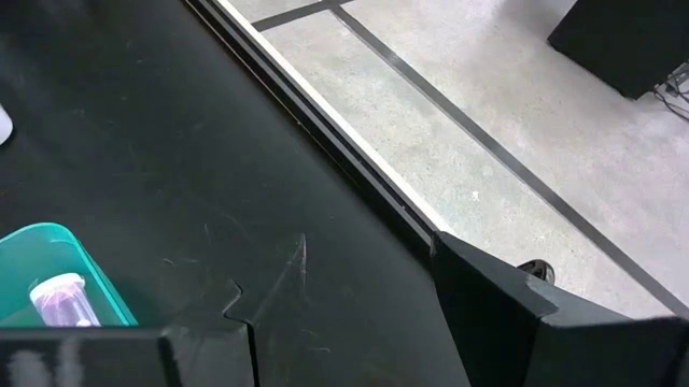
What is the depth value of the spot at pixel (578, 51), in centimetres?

197.6

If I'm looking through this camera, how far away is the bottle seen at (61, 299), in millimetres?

216

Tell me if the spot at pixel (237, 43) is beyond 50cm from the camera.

Nope.

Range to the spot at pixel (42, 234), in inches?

7.9

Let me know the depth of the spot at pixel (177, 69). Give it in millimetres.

359

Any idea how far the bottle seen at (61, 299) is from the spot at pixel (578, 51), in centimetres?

248.2

